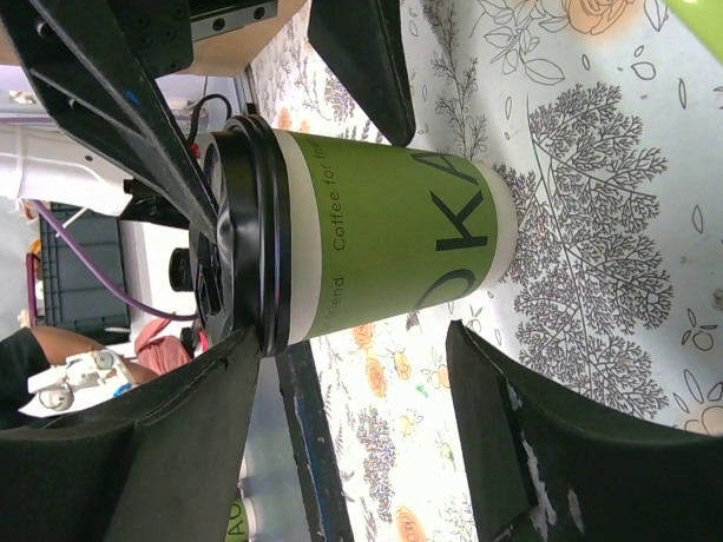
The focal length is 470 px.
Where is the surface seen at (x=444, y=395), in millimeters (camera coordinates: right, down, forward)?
(45, 68, 254)

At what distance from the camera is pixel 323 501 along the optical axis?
44.9 centimetres

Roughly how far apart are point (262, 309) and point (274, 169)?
0.043 meters

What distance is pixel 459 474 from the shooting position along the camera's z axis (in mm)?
249

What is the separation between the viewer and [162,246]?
232.9 cm

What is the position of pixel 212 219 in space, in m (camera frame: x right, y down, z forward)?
(-0.049, -0.017, 0.153)

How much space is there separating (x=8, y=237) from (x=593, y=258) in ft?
9.046

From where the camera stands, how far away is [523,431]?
0.083 m

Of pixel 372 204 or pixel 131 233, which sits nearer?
pixel 372 204

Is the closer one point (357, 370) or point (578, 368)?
point (578, 368)

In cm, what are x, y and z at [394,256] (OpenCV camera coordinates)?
(1.2, -0.5, 16.2)

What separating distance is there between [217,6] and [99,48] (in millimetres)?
83

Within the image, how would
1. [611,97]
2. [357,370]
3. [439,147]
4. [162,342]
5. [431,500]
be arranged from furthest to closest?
[162,342], [357,370], [431,500], [439,147], [611,97]

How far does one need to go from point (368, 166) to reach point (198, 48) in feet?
1.354

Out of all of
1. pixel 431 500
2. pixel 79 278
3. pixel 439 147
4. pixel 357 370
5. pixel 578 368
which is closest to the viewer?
pixel 578 368

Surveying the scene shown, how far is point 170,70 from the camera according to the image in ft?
0.632

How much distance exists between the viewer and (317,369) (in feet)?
1.401

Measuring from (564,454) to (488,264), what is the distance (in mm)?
131

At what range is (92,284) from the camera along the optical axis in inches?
85.55

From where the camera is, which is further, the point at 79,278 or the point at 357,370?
the point at 79,278

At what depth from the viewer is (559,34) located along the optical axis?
0.553ft

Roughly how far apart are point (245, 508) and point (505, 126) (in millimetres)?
799

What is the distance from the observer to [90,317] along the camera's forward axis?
2147 mm
